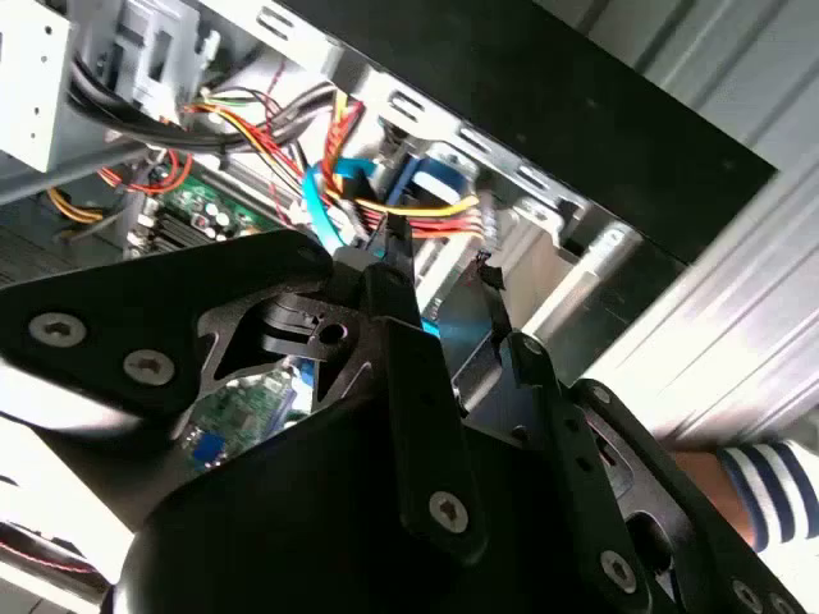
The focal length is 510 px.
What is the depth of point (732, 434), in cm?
39.7
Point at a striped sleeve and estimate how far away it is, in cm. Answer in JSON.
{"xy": [774, 479], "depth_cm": 39.1}
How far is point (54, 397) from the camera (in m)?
0.06
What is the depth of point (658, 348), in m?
0.37
